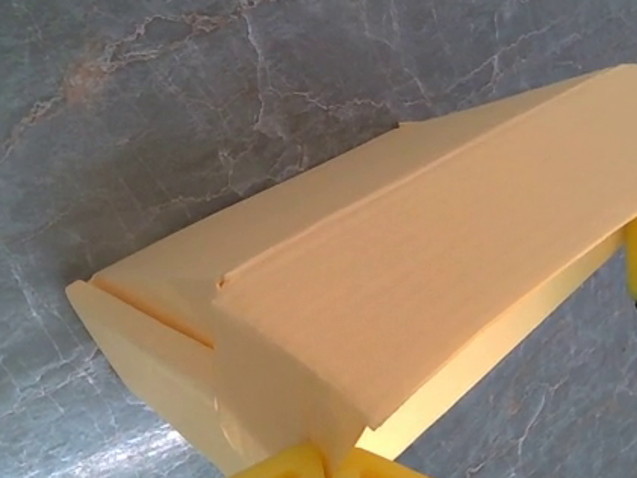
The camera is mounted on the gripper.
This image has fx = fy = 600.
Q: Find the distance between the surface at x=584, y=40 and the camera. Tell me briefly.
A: The estimated depth of the surface at x=584, y=40 from the camera is 33.7 centimetres.
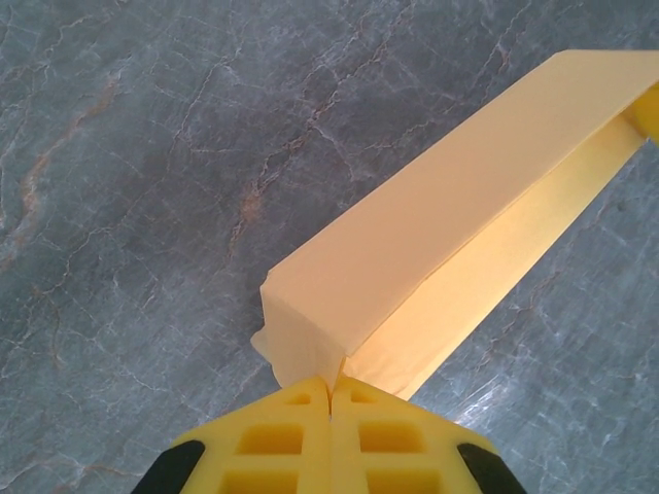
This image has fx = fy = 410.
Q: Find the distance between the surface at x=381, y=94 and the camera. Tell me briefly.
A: The estimated depth of the surface at x=381, y=94 from the camera is 25.0 centimetres.
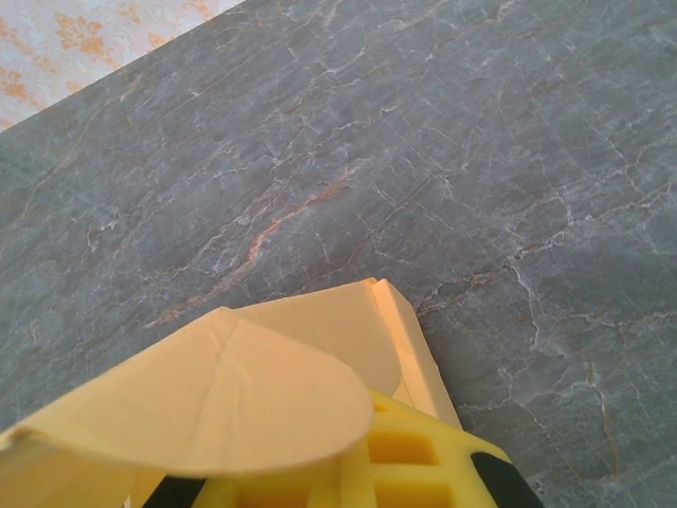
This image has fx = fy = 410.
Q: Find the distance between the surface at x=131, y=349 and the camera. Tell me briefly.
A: The estimated depth of the surface at x=131, y=349 from the camera is 28.6 centimetres.
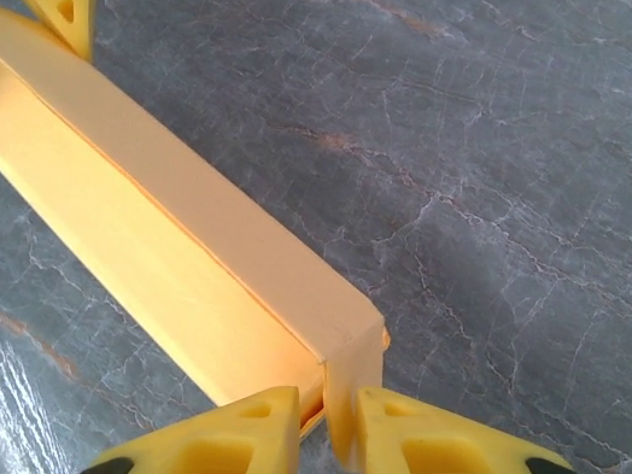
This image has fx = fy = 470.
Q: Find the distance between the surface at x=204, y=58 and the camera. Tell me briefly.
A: The estimated depth of the surface at x=204, y=58 from the camera is 28.0 centimetres.
